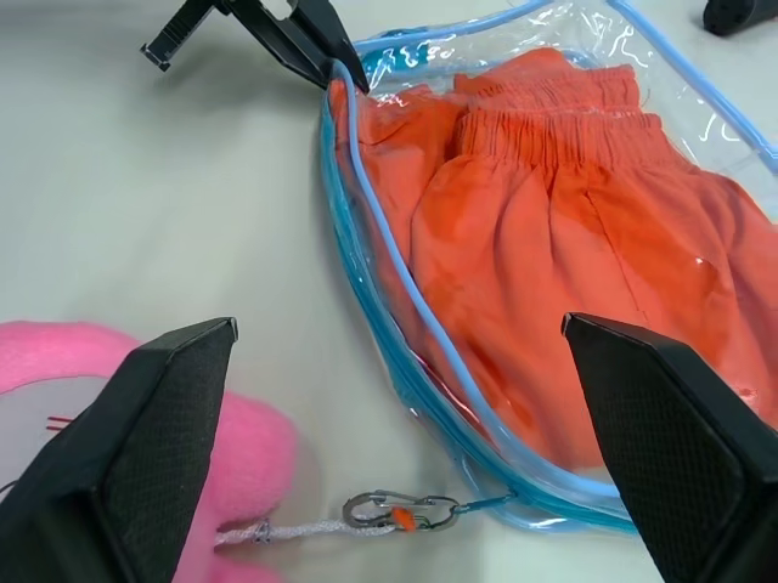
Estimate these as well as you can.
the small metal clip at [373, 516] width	0.010 m
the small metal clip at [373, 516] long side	0.034 m
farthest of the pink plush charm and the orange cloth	the orange cloth
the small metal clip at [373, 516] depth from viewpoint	0.145 m
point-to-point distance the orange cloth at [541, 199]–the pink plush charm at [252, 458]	0.145 m
